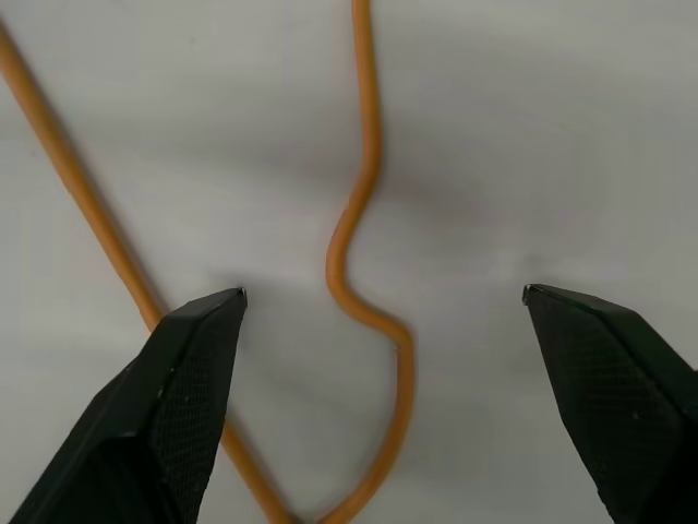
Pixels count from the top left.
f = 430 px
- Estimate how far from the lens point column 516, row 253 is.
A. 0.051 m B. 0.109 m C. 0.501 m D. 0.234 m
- B
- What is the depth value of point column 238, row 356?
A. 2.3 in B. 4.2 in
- B
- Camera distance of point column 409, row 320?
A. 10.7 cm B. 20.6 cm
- A
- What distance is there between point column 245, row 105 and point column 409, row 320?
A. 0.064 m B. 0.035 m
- A
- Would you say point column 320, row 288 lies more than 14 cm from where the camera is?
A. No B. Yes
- A
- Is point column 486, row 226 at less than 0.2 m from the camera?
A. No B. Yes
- B
